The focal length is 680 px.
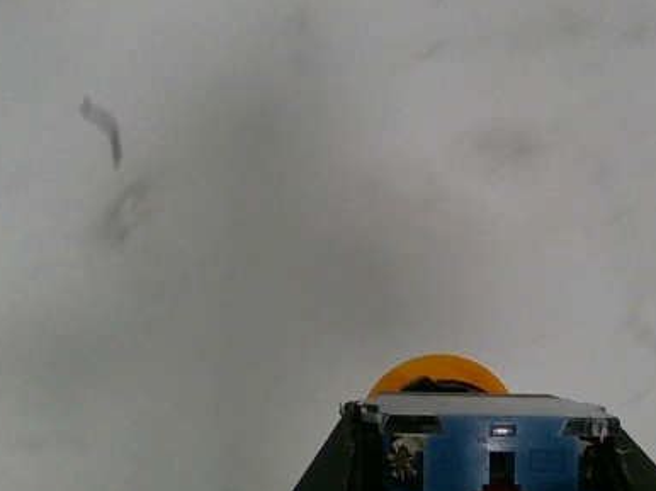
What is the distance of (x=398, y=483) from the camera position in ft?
0.28

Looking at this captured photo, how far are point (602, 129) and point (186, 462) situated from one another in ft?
0.81

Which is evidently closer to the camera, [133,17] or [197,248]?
[197,248]

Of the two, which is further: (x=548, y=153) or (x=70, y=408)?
(x=548, y=153)

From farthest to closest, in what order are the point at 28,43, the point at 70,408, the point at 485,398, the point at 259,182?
the point at 28,43, the point at 259,182, the point at 70,408, the point at 485,398

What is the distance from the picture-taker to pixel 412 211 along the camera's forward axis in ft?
1.00

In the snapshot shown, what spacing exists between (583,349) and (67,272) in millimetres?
217

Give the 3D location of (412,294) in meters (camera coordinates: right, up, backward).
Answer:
(0.036, -0.021, -0.287)

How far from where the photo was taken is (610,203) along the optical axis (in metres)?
0.31

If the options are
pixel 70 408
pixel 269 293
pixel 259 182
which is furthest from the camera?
pixel 259 182

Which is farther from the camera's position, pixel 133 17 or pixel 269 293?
pixel 133 17

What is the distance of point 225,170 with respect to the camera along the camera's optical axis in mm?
306

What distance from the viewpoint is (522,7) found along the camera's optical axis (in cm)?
35.7

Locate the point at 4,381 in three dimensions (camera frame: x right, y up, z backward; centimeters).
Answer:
(-12.0, -5.1, -26.5)

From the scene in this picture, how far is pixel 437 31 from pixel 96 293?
8.12 inches

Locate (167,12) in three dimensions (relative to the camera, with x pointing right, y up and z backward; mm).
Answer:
(-75, 111, -339)

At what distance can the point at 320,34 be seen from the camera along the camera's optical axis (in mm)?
340

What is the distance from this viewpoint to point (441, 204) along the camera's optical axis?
1.004ft

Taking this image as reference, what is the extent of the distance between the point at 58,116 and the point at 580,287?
0.795ft

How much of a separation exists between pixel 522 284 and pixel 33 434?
0.20 metres

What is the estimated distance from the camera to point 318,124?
31.9 cm

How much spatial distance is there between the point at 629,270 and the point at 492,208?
0.07 metres

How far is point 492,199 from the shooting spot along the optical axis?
309 mm
